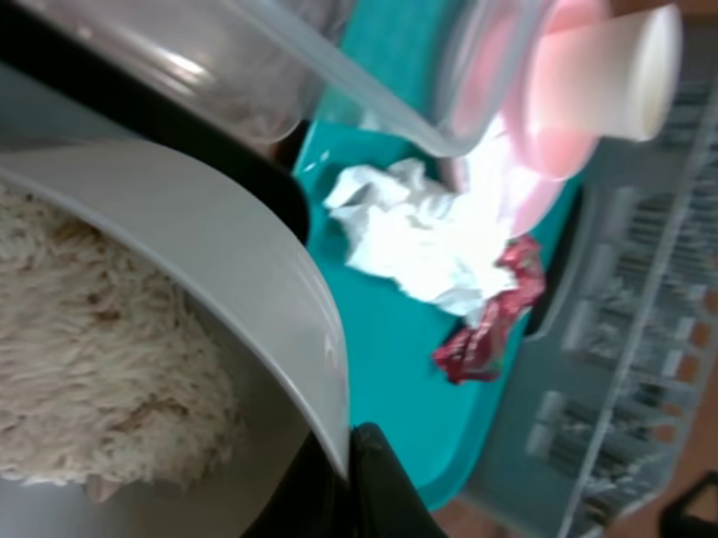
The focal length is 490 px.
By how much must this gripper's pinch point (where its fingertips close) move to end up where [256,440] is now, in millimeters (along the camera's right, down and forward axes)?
(-22, 8, 25)

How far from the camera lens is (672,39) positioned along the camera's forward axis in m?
0.307

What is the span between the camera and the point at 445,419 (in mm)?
416

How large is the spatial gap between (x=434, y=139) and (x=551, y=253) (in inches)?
13.32

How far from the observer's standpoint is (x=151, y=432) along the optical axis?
0.384ft

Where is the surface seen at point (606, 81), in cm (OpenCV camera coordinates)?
(14.6, -11.1, 28.9)

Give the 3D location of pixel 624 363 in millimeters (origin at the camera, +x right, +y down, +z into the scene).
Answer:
(219, 78, 403)

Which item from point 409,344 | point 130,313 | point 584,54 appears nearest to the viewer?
point 130,313

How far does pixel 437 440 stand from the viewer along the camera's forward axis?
415 millimetres

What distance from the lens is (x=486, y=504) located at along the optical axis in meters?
0.448

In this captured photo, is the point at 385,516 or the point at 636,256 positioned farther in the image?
the point at 636,256

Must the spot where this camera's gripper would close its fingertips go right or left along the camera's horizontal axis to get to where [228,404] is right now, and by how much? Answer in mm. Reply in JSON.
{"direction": "left", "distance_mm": 29}

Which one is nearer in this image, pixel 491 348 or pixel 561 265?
pixel 491 348

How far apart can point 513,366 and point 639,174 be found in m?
0.203

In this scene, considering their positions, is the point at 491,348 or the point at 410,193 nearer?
the point at 410,193

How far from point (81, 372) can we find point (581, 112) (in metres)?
0.313

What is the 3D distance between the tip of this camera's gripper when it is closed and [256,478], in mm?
38

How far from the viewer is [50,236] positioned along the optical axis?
99 mm

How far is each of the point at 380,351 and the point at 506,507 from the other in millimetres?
225

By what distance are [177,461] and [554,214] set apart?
40.7 cm

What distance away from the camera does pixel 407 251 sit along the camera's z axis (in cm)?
28.3

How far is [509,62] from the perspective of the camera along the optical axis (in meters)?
0.168

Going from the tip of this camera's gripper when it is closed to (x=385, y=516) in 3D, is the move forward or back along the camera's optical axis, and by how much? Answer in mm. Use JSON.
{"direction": "back", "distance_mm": 36}

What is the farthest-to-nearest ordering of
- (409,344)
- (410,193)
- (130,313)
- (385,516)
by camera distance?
(409,344) > (410,193) > (130,313) > (385,516)

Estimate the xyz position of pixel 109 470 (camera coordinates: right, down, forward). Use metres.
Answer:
(-0.064, 0.052, 0.122)

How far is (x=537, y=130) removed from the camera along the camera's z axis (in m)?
0.343

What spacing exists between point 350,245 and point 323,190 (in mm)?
33
